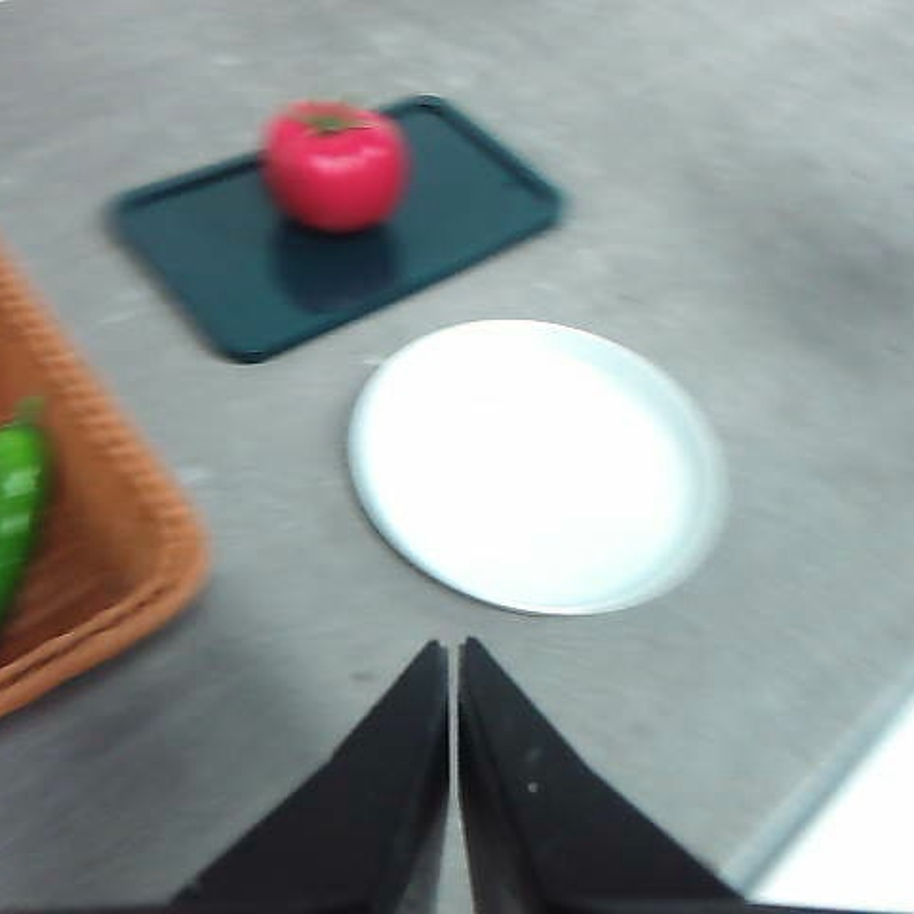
What's the actual width across the tomato at (337,164), in mm? Reply in plain English.
Answer:
Close to 90 millimetres.
So how far away from us is the tomato at (337,164) in this picture, in mm? Reply in plain English.
Answer:
Maybe 508 millimetres.
